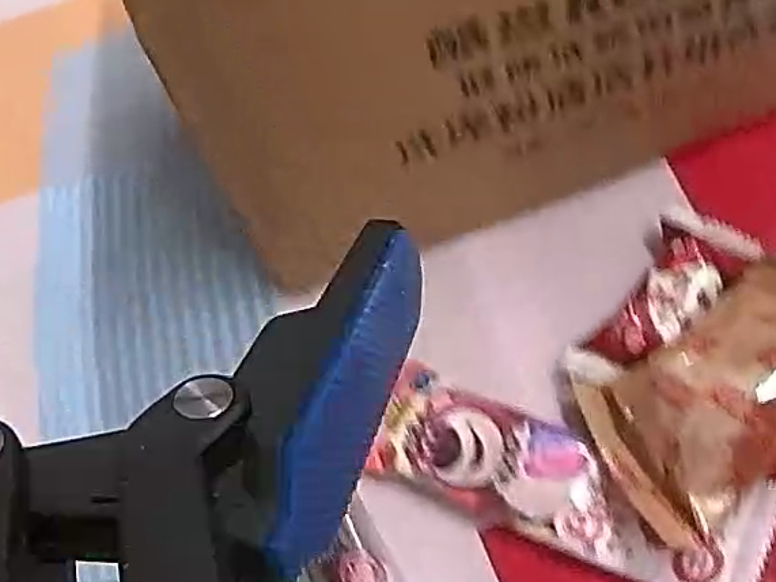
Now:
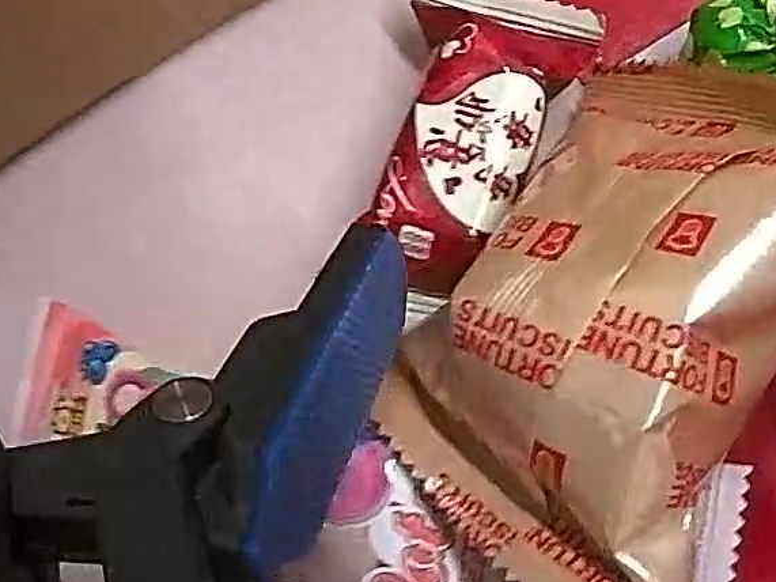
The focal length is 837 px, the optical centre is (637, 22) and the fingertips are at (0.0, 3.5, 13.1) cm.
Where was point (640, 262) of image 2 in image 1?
[744, 364]
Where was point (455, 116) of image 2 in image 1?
[671, 281]
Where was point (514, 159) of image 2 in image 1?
[698, 311]
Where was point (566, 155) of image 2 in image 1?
[720, 303]
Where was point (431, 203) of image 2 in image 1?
[648, 323]
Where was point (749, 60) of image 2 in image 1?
out of view
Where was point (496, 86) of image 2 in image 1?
[696, 270]
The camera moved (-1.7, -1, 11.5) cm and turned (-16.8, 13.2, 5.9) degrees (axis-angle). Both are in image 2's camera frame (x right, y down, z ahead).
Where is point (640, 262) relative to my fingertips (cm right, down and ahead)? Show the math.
In image 1: (744, 364)
Lens distortion: too large to triangulate
Depth ≈ 10.0 cm
Right of the camera = (x - centre x) * depth / focal length = (640 - 637) * 10.0 / 837 = 0.0 cm
Down from the camera = (y - centre y) * depth / focal length = (262 - 22) * 10.0 / 837 = 2.9 cm
From the fingertips = (right, down, depth) - fingertips = (0.0, 2.9, 10.0) - (0.0, 3.5, 13.1) = (0.0, -0.6, -3.1) cm
Between the fingers? maybe
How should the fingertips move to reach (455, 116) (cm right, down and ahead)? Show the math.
In image 1: (671, 281)
Lens distortion: too large to triangulate
Depth ≈ 13.1 cm
Right of the camera = (x - centre x) * depth / focal length = (455 - 637) * 13.1 / 837 = -2.8 cm
Down from the camera = (y - centre y) * depth / focal length = (116 - 22) * 13.1 / 837 = 1.5 cm
From the fingertips = (right, down, depth) - fingertips = (-2.8, 1.5, 13.1) - (0.0, 3.5, 13.1) = (-2.8, -2.0, 0.0) cm
Between the fingers? no
